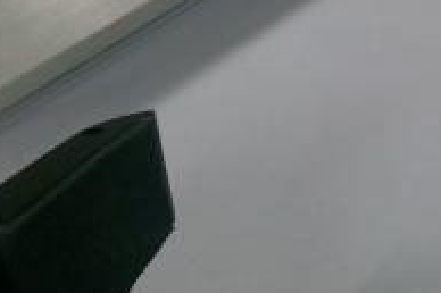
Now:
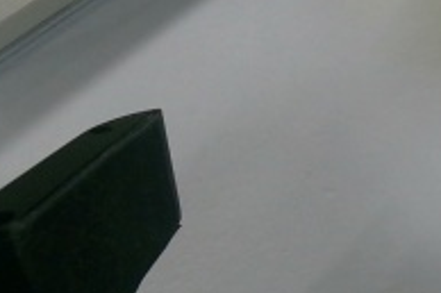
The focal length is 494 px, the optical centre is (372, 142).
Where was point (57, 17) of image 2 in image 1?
[73, 72]
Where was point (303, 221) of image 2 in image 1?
[306, 291]
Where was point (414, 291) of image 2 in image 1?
out of view
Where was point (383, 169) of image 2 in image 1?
[384, 241]
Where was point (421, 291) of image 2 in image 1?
out of view
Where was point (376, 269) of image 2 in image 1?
out of view
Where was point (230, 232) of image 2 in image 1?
out of view
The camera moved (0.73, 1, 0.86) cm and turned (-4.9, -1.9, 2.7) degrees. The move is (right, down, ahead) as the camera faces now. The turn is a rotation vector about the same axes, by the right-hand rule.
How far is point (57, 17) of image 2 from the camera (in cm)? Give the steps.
In image 1: (73, 72)
Lens distortion: small
Corrected for the turn = (73, 72) rotated by (4.9, 1.9, -2.7) degrees = (87, 44)
Shift in x = 87 − 57 = 30 px
Pixels from centre = 87 − 372 = -285 px
Depth = (focal length × move right − pixels from centre × move ahead) ÷ shift = (494 × 0.73 − (-285) × 0.86) ÷ 30 = (360.62 − (-245.1)) ÷ 30 = 605.72 ÷ 30 = 20.2 cm
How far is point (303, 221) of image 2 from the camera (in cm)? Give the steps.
In image 1: (306, 291)
Lens distortion: small
Corrected for the turn = (306, 291) rotated by (4.9, 1.9, -2.7) degrees = (330, 248)
Shift in x = 330 − 303 = 27 px
Pixels from centre = 330 − 372 = -42 px
Depth = (focal length × move right − pixels from centre × move ahead) ÷ shift = (494 × 0.73 − (-42) × 0.86) ÷ 27 = (360.62 − (-36.12)) ÷ 27 = 396.74 ÷ 27 = 14.7 cm
